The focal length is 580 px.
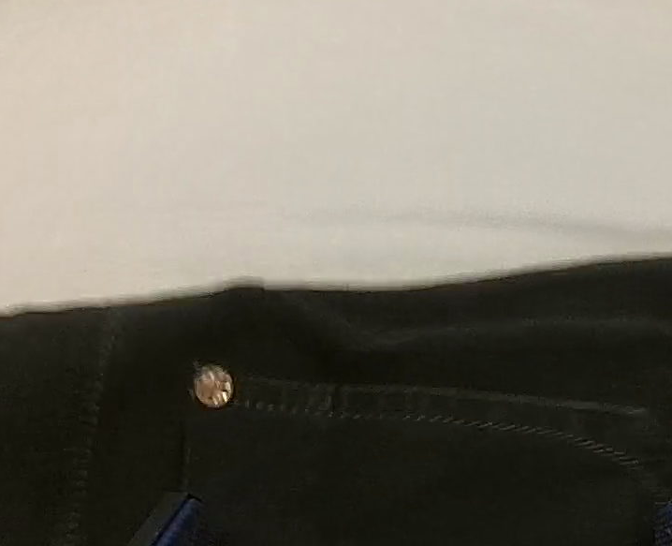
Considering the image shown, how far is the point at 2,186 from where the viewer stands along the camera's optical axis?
0.359 m

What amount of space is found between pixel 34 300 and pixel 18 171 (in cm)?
14.5

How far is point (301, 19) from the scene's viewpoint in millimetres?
486

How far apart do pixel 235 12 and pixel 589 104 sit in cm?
34.1

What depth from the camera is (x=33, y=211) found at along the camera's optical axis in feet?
1.081

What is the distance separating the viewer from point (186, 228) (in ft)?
0.968

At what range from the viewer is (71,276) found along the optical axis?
0.925 feet

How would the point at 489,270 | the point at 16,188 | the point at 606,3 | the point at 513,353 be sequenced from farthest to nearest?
the point at 606,3, the point at 16,188, the point at 489,270, the point at 513,353

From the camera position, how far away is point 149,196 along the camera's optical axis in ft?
1.049

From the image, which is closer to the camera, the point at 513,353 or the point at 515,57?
the point at 513,353

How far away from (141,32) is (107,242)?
1.048 ft

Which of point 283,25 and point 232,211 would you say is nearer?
point 232,211

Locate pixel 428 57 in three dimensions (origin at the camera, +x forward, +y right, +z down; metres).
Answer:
(0.410, 0.062, -0.160)

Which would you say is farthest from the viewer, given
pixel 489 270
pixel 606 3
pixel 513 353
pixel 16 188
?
pixel 606 3

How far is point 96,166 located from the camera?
0.353 m

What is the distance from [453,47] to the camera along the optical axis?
0.421 metres

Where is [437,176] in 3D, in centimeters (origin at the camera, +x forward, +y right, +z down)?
(30.4, 5.2, -5.1)

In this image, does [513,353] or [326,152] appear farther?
[326,152]

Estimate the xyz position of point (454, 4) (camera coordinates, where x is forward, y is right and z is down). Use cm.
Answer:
(49.3, 9.8, -24.9)

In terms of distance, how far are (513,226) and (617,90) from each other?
0.181 meters

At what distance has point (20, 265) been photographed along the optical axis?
0.967ft

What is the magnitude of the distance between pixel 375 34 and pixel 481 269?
0.275m

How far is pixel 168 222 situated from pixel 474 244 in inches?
6.13
